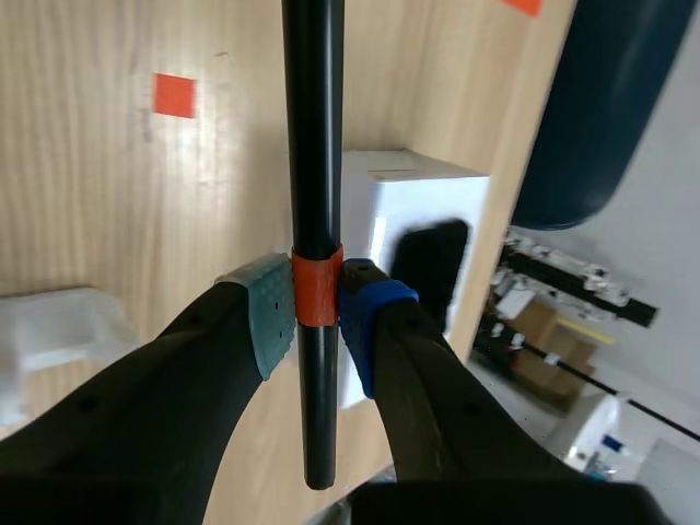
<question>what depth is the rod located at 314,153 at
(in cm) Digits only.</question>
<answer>9.2</answer>
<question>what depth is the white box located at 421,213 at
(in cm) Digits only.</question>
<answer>25.5</answer>
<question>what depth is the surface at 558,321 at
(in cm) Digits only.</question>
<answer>240.8</answer>
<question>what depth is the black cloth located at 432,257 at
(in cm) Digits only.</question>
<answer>27.2</answer>
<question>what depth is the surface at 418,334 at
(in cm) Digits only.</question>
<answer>8.1</answer>
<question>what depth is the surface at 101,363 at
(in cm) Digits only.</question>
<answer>24.0</answer>
